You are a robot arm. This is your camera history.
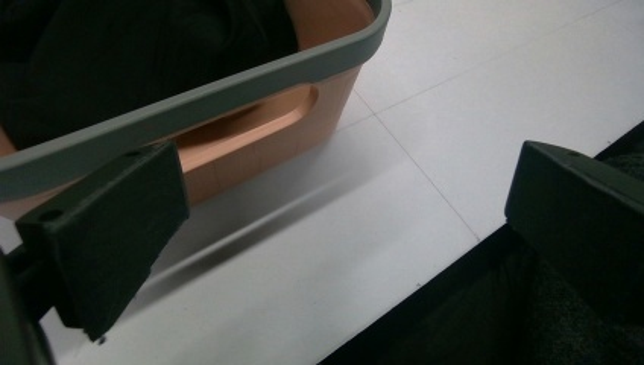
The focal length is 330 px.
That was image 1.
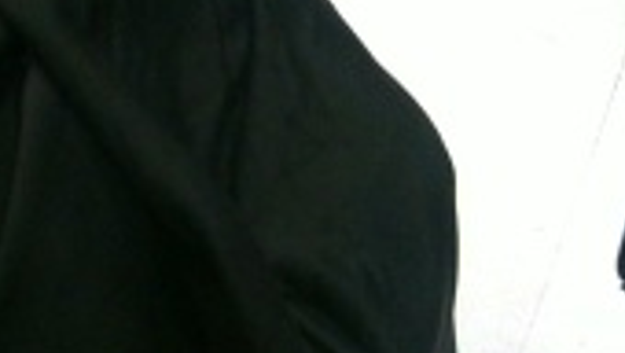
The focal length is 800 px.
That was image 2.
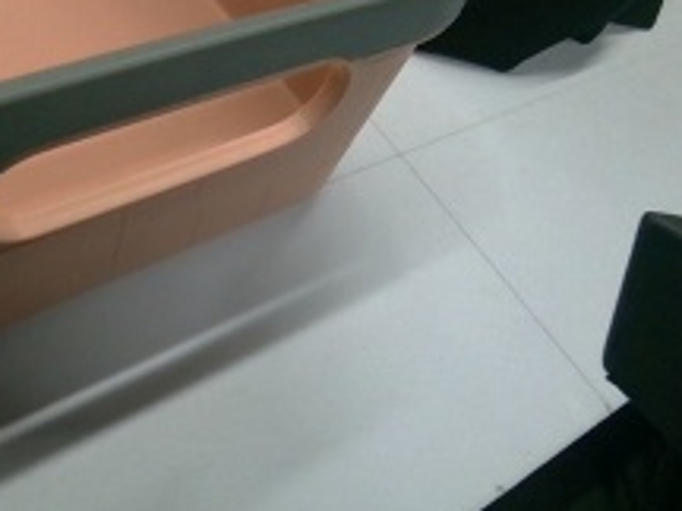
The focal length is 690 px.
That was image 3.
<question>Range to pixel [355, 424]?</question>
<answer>Around 186mm.</answer>
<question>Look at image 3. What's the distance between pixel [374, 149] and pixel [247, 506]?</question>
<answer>I'd say 135mm.</answer>
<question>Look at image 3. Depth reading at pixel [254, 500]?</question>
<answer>Looks like 165mm.</answer>
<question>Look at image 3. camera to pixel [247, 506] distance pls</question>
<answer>163mm or so.</answer>
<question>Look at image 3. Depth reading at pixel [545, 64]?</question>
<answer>I'd estimate 311mm.</answer>
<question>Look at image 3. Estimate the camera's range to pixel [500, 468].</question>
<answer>About 195mm.</answer>
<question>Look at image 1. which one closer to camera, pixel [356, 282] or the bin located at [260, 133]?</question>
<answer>The closer one is the bin located at [260, 133].</answer>
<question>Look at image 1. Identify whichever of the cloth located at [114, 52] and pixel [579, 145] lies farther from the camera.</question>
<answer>Probably pixel [579, 145].</answer>
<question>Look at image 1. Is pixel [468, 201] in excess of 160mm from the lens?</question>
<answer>yes</answer>
